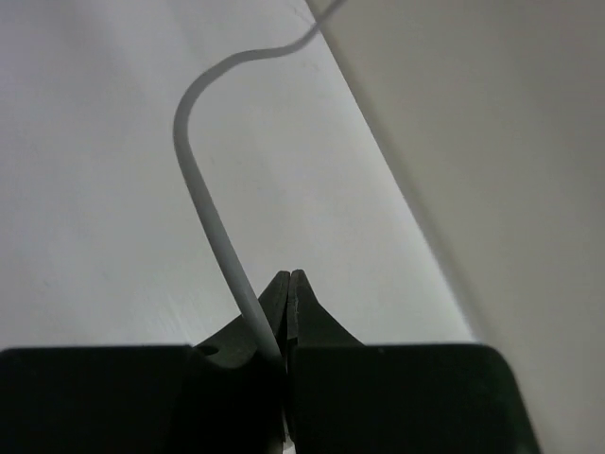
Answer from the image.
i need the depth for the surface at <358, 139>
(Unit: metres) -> 0.585 metres
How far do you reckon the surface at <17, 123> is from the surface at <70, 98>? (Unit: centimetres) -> 5.5 centimetres
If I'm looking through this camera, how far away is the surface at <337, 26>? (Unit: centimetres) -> 57.2 centimetres
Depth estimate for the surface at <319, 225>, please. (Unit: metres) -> 0.510 metres
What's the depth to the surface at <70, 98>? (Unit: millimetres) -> 379 millimetres
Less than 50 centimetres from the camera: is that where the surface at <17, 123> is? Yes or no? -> yes
